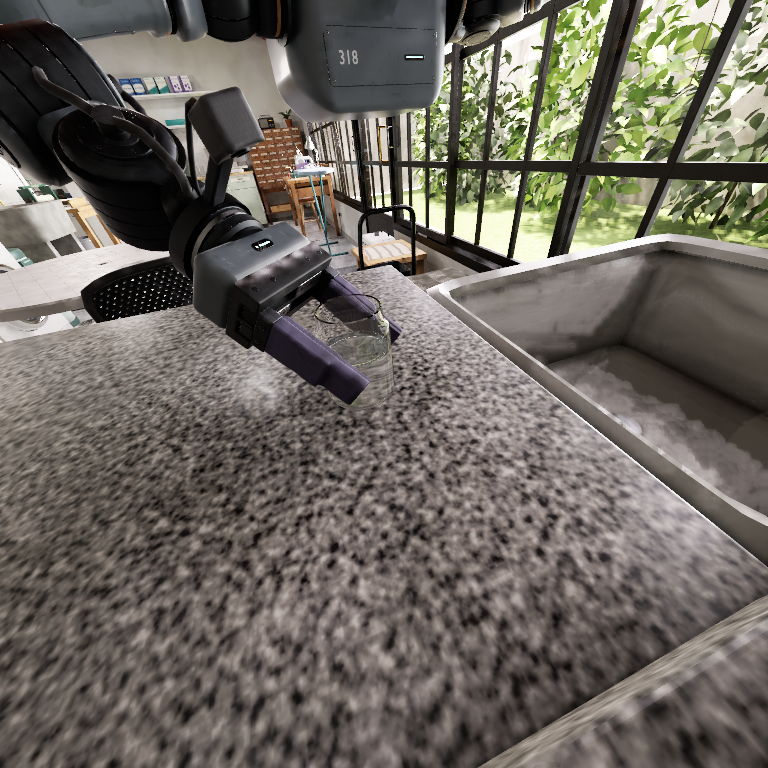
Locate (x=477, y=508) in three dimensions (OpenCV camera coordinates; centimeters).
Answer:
(5.5, 7.4, 17.2)

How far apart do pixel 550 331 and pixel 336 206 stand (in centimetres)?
475.5

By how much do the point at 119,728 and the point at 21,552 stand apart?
133 millimetres

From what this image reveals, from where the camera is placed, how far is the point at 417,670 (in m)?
0.12

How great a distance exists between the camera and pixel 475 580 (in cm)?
14.4

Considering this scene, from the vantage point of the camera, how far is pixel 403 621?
0.440ft

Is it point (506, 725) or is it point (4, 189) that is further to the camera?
point (4, 189)

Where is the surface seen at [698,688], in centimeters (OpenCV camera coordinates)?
(8.5, 8.2, 7.8)

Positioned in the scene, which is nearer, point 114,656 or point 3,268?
point 114,656

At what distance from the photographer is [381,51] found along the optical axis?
20.07 inches

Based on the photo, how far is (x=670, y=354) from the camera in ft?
1.86

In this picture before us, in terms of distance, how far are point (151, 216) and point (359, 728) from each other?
0.31 m

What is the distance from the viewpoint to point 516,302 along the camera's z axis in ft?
1.64

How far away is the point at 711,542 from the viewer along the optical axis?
0.485 ft

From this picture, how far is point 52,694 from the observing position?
12.5 centimetres

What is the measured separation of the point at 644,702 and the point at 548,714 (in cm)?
5.1

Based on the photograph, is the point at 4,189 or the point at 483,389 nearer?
the point at 483,389

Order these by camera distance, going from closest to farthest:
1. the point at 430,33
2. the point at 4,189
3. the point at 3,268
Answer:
the point at 430,33
the point at 3,268
the point at 4,189

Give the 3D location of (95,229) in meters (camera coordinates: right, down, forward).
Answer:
(-4.231, -2.266, 4.244)

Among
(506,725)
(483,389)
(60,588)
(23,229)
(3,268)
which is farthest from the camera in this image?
(23,229)

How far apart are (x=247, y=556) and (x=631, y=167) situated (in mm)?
1156

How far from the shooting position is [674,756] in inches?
2.77

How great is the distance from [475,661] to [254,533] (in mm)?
129
